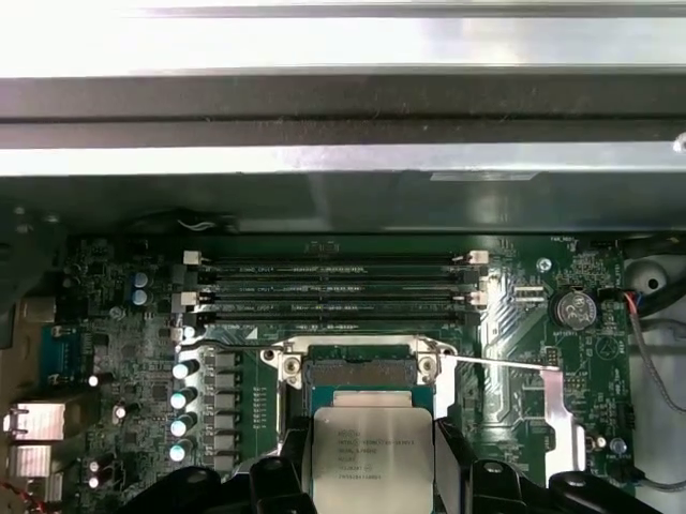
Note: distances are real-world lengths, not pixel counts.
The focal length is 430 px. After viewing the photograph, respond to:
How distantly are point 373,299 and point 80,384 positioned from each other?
159 millimetres

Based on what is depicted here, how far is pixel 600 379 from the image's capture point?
0.222 meters

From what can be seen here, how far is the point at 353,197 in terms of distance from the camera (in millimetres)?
156

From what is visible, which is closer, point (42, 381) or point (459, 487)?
point (459, 487)

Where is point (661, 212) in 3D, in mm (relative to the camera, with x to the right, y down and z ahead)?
(135, -21, 178)

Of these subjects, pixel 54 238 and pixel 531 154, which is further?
pixel 54 238

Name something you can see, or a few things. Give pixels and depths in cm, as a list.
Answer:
- cpu [374, 451]: 14.8 cm
- green board [108, 322]: 22.6 cm
- open socket [359, 369]: 21.9 cm

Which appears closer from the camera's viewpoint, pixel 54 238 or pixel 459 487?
pixel 459 487

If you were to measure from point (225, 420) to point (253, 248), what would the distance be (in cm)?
8.9

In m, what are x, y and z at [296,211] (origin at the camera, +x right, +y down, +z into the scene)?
(-0.020, -0.022, 0.185)

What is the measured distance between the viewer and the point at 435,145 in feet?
0.257

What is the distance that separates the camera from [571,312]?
0.716ft

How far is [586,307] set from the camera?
21.8cm

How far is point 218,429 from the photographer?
0.216 metres

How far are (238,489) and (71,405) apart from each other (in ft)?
0.464

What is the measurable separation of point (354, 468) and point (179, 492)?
0.069 m

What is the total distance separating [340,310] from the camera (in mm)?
223

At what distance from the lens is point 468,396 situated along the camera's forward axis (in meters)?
0.221
